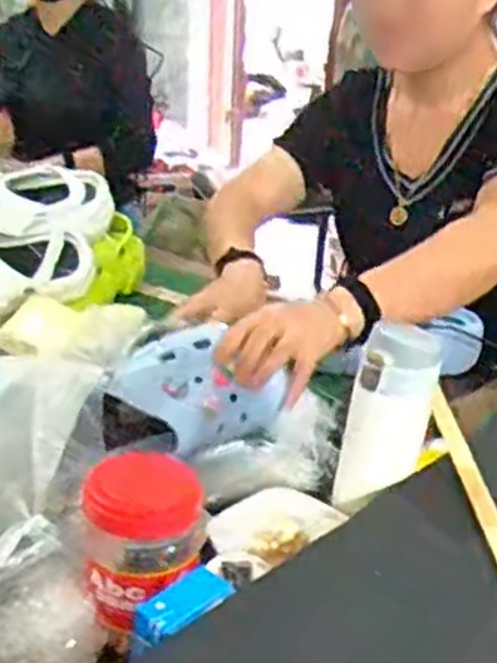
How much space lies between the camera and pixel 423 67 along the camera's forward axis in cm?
118.4

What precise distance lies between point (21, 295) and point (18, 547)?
1.757ft

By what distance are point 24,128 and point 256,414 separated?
3.672 feet

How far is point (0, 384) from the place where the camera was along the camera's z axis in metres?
0.715

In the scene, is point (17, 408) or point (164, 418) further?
point (164, 418)

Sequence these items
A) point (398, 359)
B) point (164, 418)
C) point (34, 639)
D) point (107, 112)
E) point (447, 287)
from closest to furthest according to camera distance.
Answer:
point (34, 639) < point (398, 359) < point (164, 418) < point (447, 287) < point (107, 112)

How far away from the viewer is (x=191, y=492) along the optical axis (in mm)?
612

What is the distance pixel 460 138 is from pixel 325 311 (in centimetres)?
46.1

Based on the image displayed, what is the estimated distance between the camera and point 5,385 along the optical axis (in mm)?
718

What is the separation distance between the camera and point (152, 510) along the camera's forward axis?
1.977 feet

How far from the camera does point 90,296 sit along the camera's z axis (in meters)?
1.230

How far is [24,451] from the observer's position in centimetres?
70.7

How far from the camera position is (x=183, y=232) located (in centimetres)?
178.0

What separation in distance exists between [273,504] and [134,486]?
0.151 meters

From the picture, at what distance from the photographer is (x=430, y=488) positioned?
688 millimetres

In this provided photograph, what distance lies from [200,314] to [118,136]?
0.993 m

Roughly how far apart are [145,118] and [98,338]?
911 millimetres

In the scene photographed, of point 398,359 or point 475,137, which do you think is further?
point 475,137

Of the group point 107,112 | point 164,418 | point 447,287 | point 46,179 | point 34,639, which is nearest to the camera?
point 34,639

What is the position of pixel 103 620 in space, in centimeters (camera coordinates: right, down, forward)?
(-10.7, 21.3, 61.9)

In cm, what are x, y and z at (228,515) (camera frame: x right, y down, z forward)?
(-1.6, 14.9, 69.5)

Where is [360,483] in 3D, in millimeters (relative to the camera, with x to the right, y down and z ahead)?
(92, 125, 710)

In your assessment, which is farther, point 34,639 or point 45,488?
point 45,488
